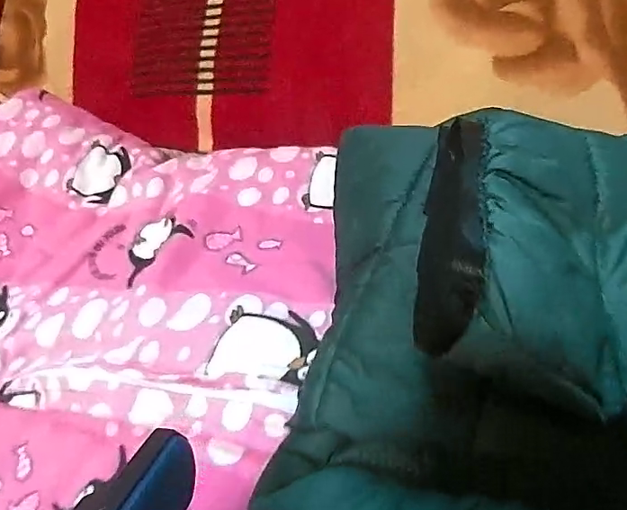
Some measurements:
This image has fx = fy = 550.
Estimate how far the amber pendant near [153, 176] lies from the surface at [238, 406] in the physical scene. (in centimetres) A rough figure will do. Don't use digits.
not visible
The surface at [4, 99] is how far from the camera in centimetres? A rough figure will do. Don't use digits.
forty-two centimetres
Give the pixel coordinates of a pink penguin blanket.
[61, 296]
